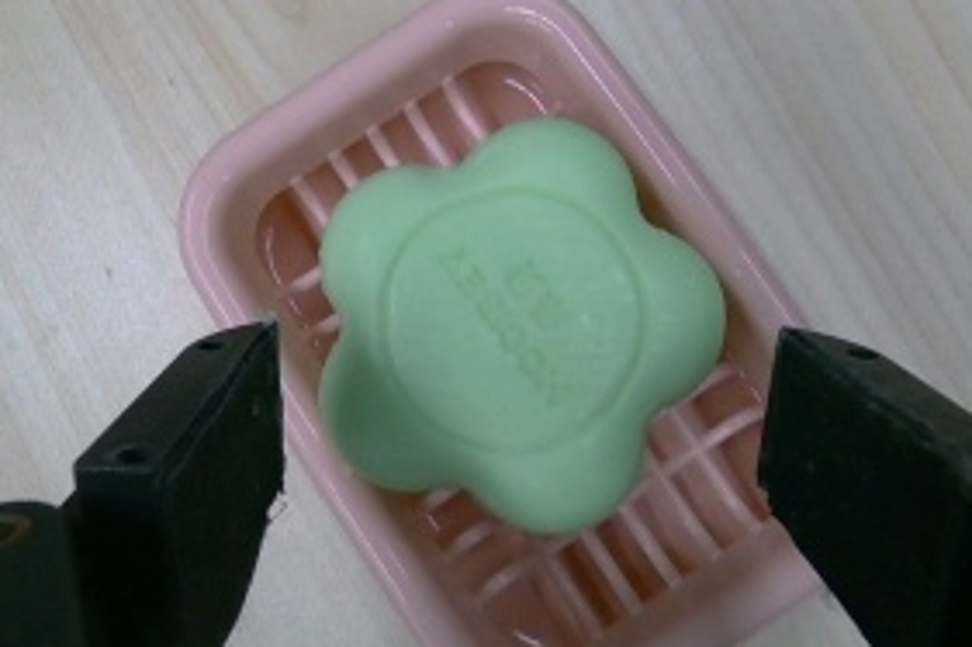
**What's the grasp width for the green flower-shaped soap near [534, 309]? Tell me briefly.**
Best guess: 5.8 cm.

